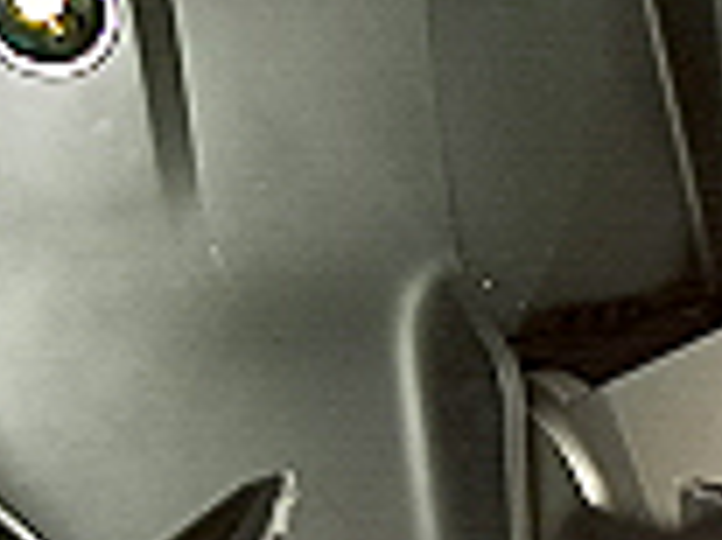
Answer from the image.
The additional distance from the camera to the spot at (438, 438), beyond the spot at (101, 52), is 4.4 centimetres.
The spot at (3, 122) lies at a distance from the spot at (101, 52) of about 4.8 centimetres.
For the spot at (3, 122) versus the spot at (368, 192), the deeper object is the spot at (368, 192).
The spot at (45, 487) lies at roughly 26.1 centimetres from the camera.
From the lens, the spot at (157, 185) is about 27.3 centimetres away.
The z-distance from the camera to the spot at (17, 319) is 25.8 centimetres.
